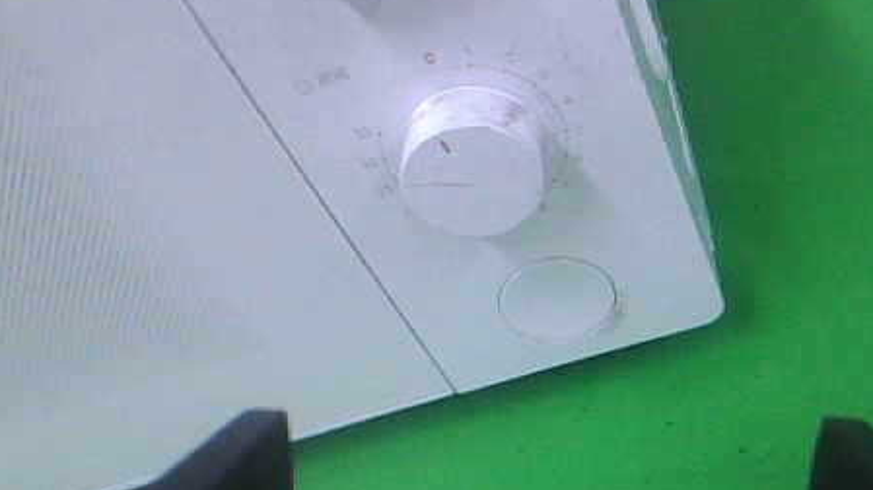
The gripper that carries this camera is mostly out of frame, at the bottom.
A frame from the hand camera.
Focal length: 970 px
What move in the gripper's own frame would carry the fingertips to the white microwave at x=308, y=131?
[1] left by 2.4 in; up by 0.3 in; forward by 5.6 in
[2] right by 2.4 in; up by 0.3 in; forward by 5.6 in
1

The dial at x=471, y=158: offset from the fingertips, in the hand frame?
Left by 0.7 in; up by 0.2 in; forward by 5.0 in

sideways move needed to align with the round button at x=558, y=300?
Right by 0.2 in

Is the round button at x=558, y=300 beyond where the jaws end up after a 4 in advance along their pointing direction?
[1] No
[2] Yes
2

